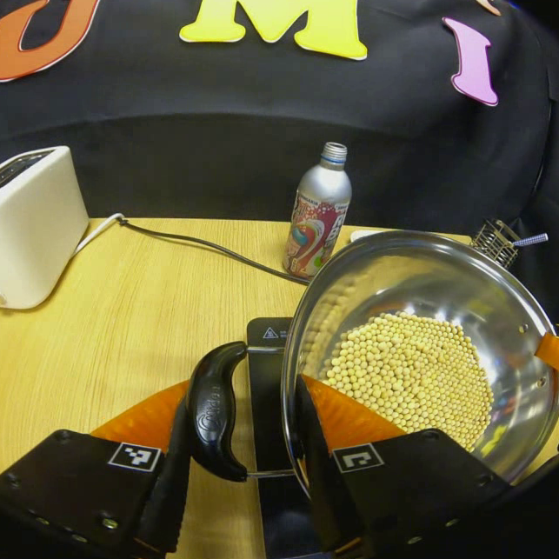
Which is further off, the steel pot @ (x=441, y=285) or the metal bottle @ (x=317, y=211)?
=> The metal bottle, it's more distant.
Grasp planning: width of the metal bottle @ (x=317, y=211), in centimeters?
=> Probably around 5.7 cm.
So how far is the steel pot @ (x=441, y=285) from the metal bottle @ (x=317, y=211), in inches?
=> They're about 5.8 in apart.
